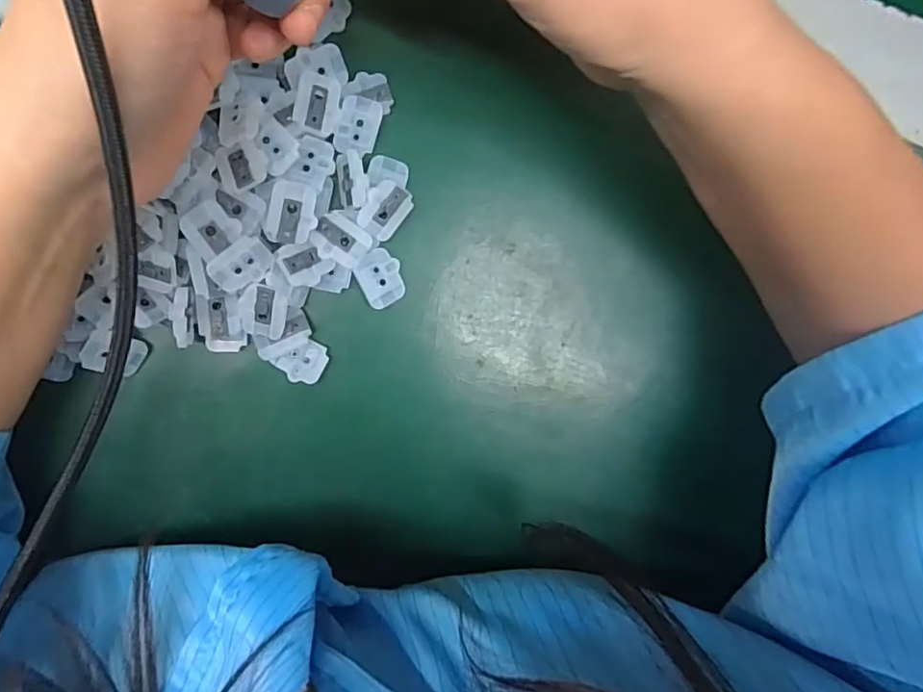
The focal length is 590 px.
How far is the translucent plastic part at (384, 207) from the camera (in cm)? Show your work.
Endpoints: (404, 187), (368, 234)
True span ≈ 2.2 cm
Apparent span = √((404 - 368)² + (234 - 187)²) = 59 px
Depth = focal length · true span / apparent span = 590 · 2.2 / 59 = 22.0 cm
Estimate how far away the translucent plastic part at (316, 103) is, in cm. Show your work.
Endpoints: (323, 73), (310, 134)
True span ≈ 2.3 cm
Apparent span = √((323 - 310)² + (134 - 73)²) = 62 px
Depth = focal length · true span / apparent span = 590 · 2.3 / 62 = 21.9 cm
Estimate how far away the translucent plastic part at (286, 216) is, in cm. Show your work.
Endpoints: (284, 179), (284, 245)
True span ≈ 2.4 cm
Apparent span = 245 - 179 = 66 px
Depth = focal length · true span / apparent span = 590 · 2.4 / 66 = 21.5 cm
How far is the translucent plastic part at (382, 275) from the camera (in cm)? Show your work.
Endpoints: (368, 252), (396, 302)
True span ≈ 2.2 cm
Apparent span = √((396 - 368)² + (302 - 252)²) = 57 px
Depth = focal length · true span / apparent span = 590 · 2.2 / 57 = 22.8 cm
